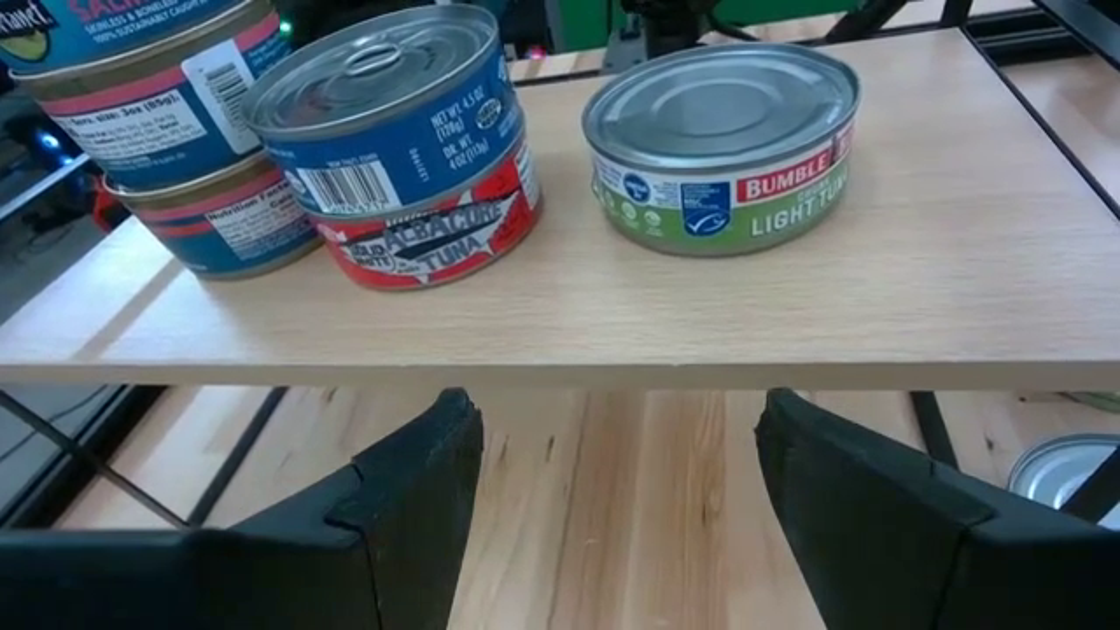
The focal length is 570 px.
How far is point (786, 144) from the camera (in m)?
0.153
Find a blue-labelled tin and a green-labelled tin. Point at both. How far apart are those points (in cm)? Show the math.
Blue-labelled tin: at (382, 114), depth ≈ 15.2 cm
Green-labelled tin: at (718, 128), depth ≈ 16.7 cm
Difference across the image ≈ 9.4 cm
Depth difference = 16.7 − 15.2 = 1.5 cm
Total distance = √(difference across the image² + depth difference²) = √(9.4² + 1.5²) = 9.5 cm
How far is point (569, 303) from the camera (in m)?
0.174
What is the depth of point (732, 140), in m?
0.161
